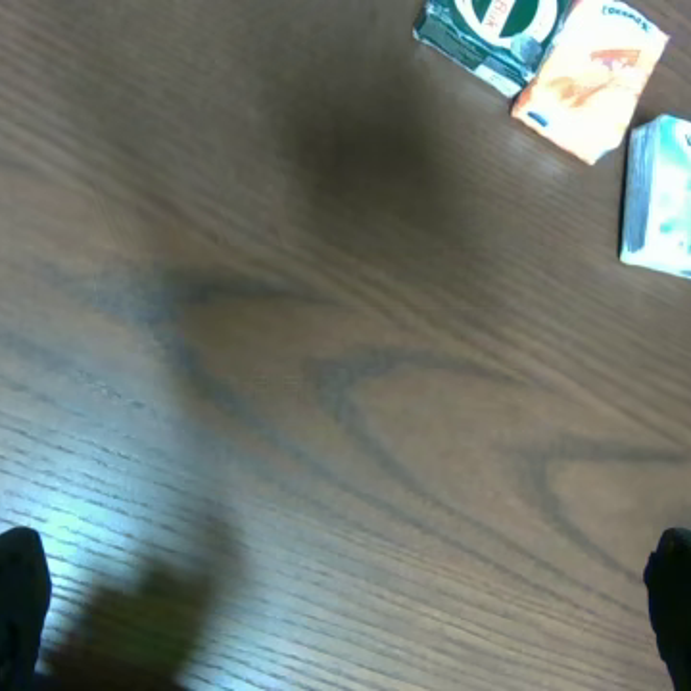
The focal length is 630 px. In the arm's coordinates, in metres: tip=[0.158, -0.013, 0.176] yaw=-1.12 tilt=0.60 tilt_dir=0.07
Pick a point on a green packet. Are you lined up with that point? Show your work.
Green packet: pixel (488, 31)
Where the gripper would land if it went straight down: (234, 461)
Gap right in the image ≈ 0.110 m
Gap up in the image ≈ 0.199 m
Image right, in the arm's axes = (cos(yaw), sin(yaw)) = (cos(-1.12), sin(-1.12)) = (0.436, -0.900)
Image up, in the arm's axes = (-sin(yaw), cos(yaw)) = (0.900, 0.436)
Move = gap right × image right + gap up × image up = 0.110 × (0.436, -0.900) + 0.199 × (0.900, 0.436) = (0.227, -0.012) m
Goal = tip + move = (0.158, -0.013) + (0.227, -0.012) = (0.385, -0.025) m
Distance to move = √(0.227² + (-0.012)²) = 0.227 m
Lined up (within 0.02 m)? 0.227 ≥ 0.02, so no
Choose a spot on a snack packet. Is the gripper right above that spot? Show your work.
Snack packet: pixel (578, 98)
Where the gripper would land if it went straight down: (234, 461)
Gap right in the image ≈ 0.158 m
Gap up in the image ≈ 0.173 m
Image right, in the arm's axes = (cos(yaw), sin(yaw)) = (cos(-1.12), sin(-1.12)) = (0.436, -0.900)
Image up, in the arm's axes = (-sin(yaw), cos(yaw)) = (0.900, 0.436)
Move = gap right × image right + gap up × image up = 0.158 × (0.436, -0.900) + 0.173 × (0.900, 0.436) = (0.225, -0.067) m
Goal = tip + move = (0.158, -0.013) + (0.225, -0.067) = (0.383, -0.080) m
Distance to move = √(0.225² + (-0.067)²) = 0.235 m
Lined up (within 0.02 m)? 0.235 ≥ 0.02, so no
